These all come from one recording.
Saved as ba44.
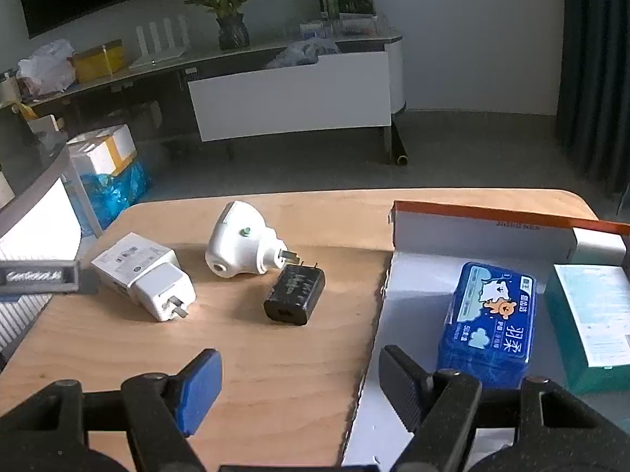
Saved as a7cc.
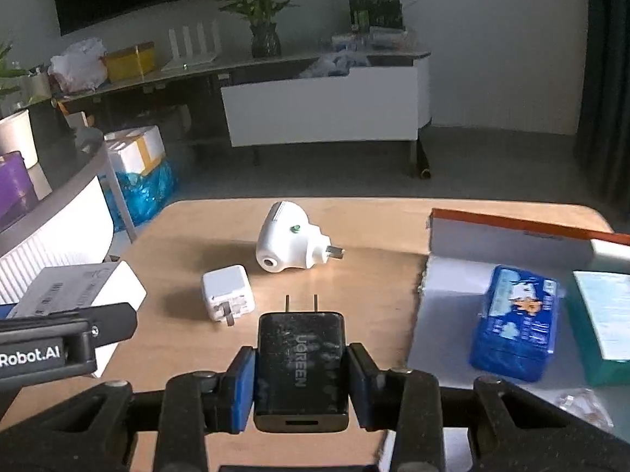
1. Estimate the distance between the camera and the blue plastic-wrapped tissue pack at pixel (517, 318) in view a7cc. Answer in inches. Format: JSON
{"value_in": 9.5}
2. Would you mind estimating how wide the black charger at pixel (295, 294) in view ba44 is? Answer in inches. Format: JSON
{"value_in": 1.4}
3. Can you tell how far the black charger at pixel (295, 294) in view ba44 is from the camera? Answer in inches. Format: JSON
{"value_in": 11.2}
